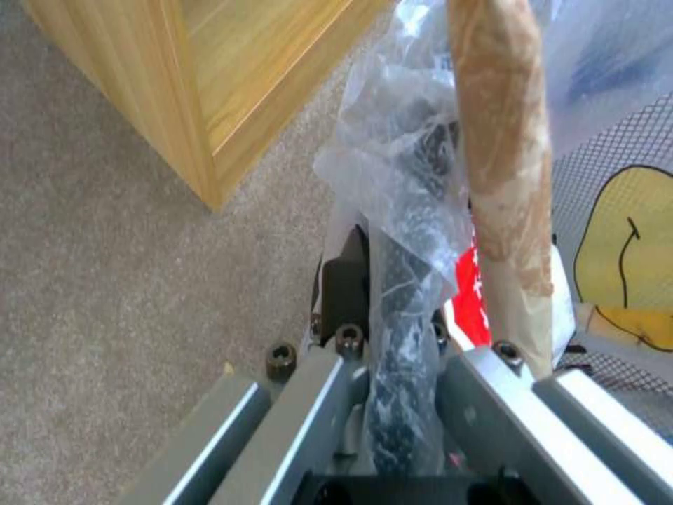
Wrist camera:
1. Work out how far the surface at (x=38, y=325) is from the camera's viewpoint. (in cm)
It's 40.6 cm away.
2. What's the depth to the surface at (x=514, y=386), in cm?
I'd estimate 7.9 cm.
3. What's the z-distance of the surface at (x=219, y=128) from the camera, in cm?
The camera is 41.9 cm from the surface at (x=219, y=128).
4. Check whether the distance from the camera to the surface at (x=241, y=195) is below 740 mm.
Yes
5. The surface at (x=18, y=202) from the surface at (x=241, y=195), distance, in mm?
About 284 mm apart.
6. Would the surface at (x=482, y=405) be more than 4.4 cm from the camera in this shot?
Yes
